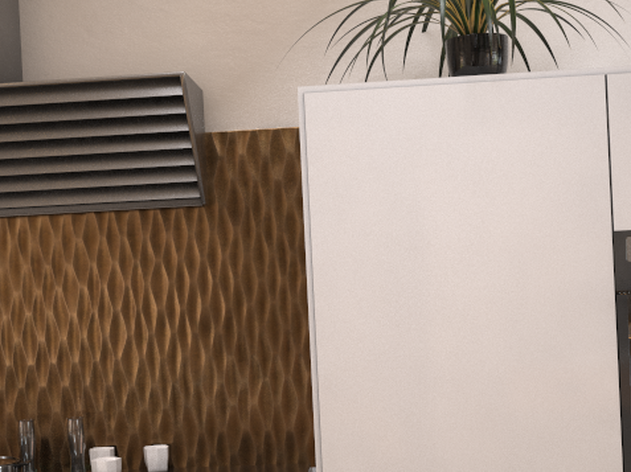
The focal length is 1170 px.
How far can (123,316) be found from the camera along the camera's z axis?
147 inches

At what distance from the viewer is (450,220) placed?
2.92 metres

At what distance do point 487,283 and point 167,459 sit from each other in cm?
130

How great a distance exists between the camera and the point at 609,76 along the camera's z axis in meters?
2.91

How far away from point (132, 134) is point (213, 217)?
1.22 feet

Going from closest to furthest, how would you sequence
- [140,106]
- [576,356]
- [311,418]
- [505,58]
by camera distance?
[576,356] < [505,58] < [140,106] < [311,418]

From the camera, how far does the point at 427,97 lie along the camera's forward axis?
293cm

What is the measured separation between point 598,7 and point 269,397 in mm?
1592

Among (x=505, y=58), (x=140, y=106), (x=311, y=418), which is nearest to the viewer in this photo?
(x=505, y=58)

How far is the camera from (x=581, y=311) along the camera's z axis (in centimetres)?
290

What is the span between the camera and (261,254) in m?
3.73

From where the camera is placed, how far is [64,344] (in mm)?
3751

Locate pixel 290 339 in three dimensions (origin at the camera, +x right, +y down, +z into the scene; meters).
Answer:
(-0.08, 0.33, 3.71)

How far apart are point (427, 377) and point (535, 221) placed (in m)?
0.47

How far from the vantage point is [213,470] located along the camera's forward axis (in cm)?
365

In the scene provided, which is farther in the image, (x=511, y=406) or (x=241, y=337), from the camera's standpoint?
(x=241, y=337)

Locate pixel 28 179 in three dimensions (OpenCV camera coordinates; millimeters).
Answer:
(-900, -178, 3655)

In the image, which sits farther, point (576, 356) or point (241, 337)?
point (241, 337)

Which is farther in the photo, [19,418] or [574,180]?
[19,418]

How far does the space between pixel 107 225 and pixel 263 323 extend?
594 mm

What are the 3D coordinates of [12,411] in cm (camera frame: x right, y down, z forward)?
(-98, 57, 375)

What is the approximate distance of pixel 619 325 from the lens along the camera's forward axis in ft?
9.49

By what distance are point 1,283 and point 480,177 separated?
1684 mm
